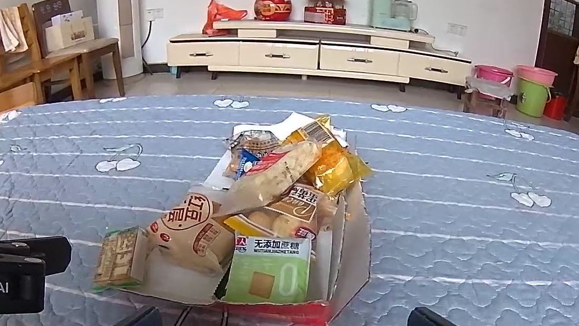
In the real world, how wide is the green snack packet @ column 269, row 269?
=> Approx. 3.7 cm.
Please report the distance between the lens and the box @ column 70, row 33.
=> Approx. 186.9 cm.
Measure the straight-line distance from the green snack packet @ column 269, row 269 to the blue quilt @ column 511, row 227.
=> Approx. 22.2 cm.
